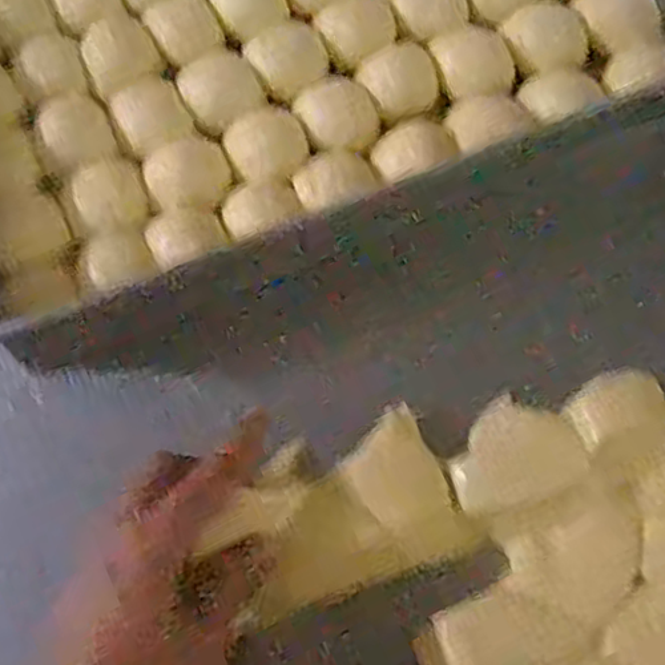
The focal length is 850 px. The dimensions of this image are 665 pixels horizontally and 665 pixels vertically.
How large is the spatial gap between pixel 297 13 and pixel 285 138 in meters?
0.09

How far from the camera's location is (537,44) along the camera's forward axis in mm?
456

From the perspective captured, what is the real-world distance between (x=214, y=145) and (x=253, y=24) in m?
0.08

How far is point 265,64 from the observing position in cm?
45.2

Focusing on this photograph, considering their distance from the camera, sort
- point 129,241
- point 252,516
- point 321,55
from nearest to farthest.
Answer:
point 252,516
point 129,241
point 321,55

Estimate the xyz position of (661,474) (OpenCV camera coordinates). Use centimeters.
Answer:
(14.2, 6.0, 38.8)

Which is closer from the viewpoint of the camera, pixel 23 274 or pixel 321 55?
pixel 23 274

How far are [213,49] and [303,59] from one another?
5.1cm

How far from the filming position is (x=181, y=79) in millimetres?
453

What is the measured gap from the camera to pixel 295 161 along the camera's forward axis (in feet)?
1.42

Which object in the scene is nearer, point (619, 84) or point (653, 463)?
point (653, 463)

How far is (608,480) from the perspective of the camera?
38.8 centimetres

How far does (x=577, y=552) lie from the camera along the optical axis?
380mm

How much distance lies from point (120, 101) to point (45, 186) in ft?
0.21

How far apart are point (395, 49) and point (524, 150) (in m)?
0.09

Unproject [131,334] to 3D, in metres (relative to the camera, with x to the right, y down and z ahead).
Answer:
(-0.095, 0.000, 0.400)

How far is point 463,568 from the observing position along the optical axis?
0.38 m

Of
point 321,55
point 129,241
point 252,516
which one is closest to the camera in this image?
point 252,516

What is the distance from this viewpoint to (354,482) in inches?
15.10

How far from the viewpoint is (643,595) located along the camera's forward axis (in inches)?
14.69

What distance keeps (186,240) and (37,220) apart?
0.260ft

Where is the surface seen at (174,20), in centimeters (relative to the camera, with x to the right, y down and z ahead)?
(-9.0, -17.8, 46.4)

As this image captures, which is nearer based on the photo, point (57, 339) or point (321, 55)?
point (57, 339)
